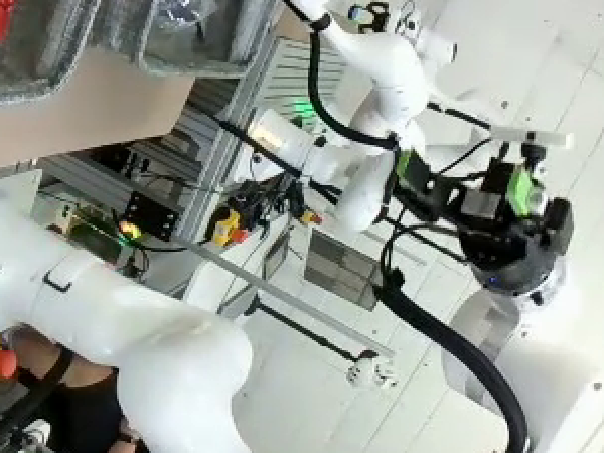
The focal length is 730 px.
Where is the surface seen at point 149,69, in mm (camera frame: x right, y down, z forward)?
(-130, -139, 622)

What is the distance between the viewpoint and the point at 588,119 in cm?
333.6

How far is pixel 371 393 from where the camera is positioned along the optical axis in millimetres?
3756

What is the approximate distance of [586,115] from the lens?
10.949ft

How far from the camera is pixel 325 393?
150.86 inches

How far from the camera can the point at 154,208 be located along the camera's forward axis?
6.624 ft

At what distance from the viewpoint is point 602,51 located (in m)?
3.252

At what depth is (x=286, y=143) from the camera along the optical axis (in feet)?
6.492

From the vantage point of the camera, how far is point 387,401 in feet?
12.271

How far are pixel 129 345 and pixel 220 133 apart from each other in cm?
116.6

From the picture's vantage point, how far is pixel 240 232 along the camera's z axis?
6.983 ft

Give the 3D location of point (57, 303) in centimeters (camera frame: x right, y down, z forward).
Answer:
(-27.6, 8.4, 79.3)

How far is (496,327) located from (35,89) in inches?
19.05

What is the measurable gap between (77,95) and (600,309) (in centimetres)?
335.2

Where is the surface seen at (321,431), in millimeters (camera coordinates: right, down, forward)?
(117, 1120, 3906)

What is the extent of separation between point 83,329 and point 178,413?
153 millimetres
